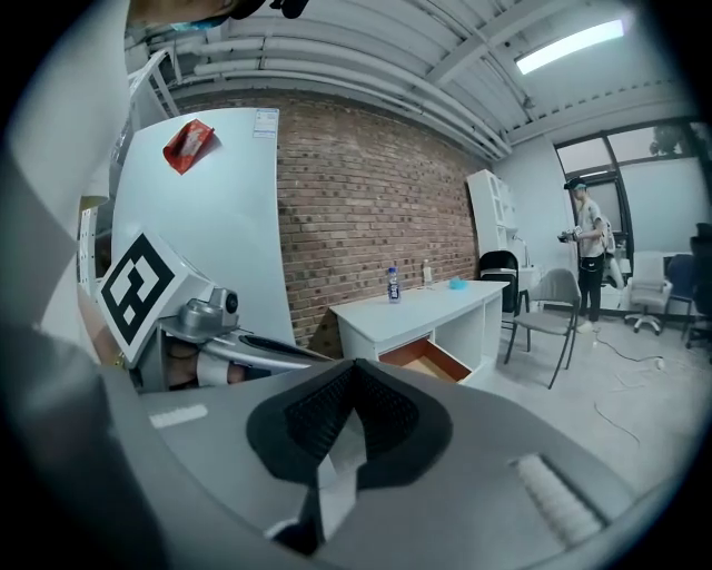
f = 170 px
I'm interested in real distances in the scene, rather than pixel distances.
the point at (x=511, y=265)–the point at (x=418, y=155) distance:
1.5 m.
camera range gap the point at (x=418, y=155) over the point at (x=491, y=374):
0.4 m.
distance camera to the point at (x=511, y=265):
1.4 m.
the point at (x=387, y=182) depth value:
1.2 m.
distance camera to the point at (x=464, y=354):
1.1 m.
